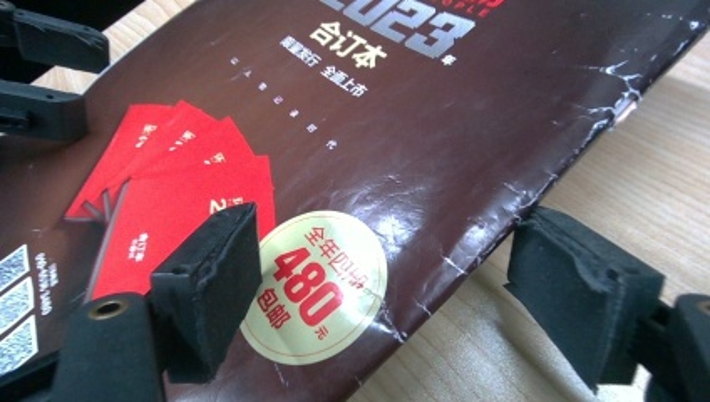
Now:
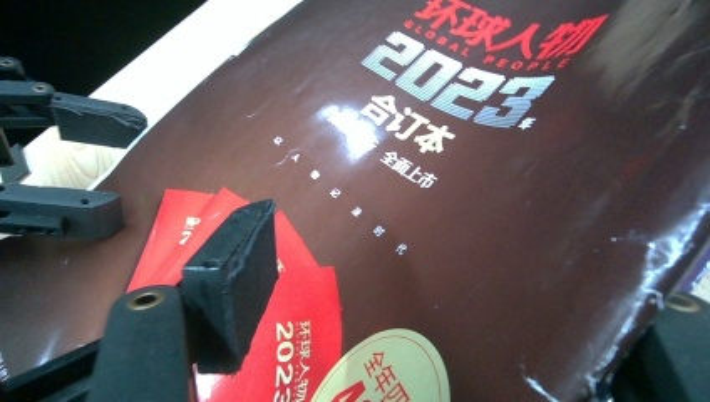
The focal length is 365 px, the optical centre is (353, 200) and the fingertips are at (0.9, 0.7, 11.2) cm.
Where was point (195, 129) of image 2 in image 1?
[162, 56]
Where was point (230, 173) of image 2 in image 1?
[188, 88]
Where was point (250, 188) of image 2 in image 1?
[204, 99]
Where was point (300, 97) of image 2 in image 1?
[258, 27]
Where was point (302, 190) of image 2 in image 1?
[249, 98]
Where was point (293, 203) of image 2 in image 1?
[241, 109]
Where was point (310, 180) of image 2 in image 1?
[258, 90]
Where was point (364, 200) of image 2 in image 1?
[301, 104]
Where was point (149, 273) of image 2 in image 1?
[105, 174]
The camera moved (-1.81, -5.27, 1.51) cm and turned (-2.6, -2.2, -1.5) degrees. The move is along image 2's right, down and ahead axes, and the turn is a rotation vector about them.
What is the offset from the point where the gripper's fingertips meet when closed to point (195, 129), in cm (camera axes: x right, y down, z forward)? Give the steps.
In image 1: (162, 56)
Lens distortion: small
With the camera's turn undone = (162, 56) rotated by (2.6, 2.2, 1.5) degrees = (180, 35)
Shift in y = 35 - 129 = -94 px
Pixels from centre = 35 - 200 = -165 px
Depth = (focal length * move down - pixels from centre * move ahead) / shift = (365 * (-5.27) - (-165) * 1.51) / (-94) = (-1923.55 - (-249.15)) / (-94) = -1674.4 / (-94) = 17.8 cm
Right of the camera = (x - centre x) * depth / focal length = (195 - 353) * 17.8 / 365 = -7.7 cm
Down from the camera = (y - centre y) * depth / focal length = (129 - 200) * 17.8 / 365 = -3.5 cm
From the fingertips = (right, down, depth) - fingertips = (-7.7, -3.5, 17.8) - (0.9, 0.7, 11.2) = (-8.6, -4.2, 6.6) cm
Between the fingers? no
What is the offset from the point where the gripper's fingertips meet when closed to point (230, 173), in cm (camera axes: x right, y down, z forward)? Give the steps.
In image 1: (188, 88)
Lens distortion: small
With the camera's turn undone = (188, 88) rotated by (2.6, 2.2, 1.5) degrees = (205, 67)
Shift in y = 67 - 173 = -106 px
Pixels from centre = 67 - 200 = -133 px
Depth = (focal length * move down - pixels from centre * move ahead) / shift = (365 * (-5.27) - (-133) * 1.51) / (-106) = (-1923.55 - (-200.83)) / (-106) = -1722.72 / (-106) = 16.3 cm
Right of the camera = (x - centre x) * depth / focal length = (230 - 353) * 16.3 / 365 = -5.5 cm
Down from the camera = (y - centre y) * depth / focal length = (173 - 200) * 16.3 / 365 = -1.2 cm
From the fingertips = (right, down, depth) - fingertips = (-5.5, -1.2, 16.3) - (0.9, 0.7, 11.2) = (-6.4, -1.9, 5.1) cm
Between the fingers? no
